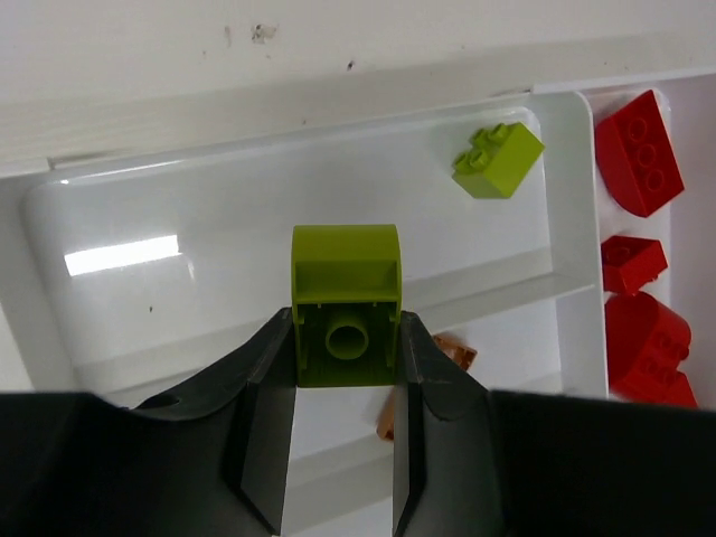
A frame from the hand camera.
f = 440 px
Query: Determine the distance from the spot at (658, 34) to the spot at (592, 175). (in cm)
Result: 11.9 cm
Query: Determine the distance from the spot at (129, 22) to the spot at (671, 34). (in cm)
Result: 29.8 cm
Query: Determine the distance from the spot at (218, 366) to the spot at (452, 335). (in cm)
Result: 17.7 cm
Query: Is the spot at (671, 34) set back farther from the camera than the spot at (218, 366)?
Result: Yes
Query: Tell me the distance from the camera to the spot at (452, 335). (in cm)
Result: 25.0 cm
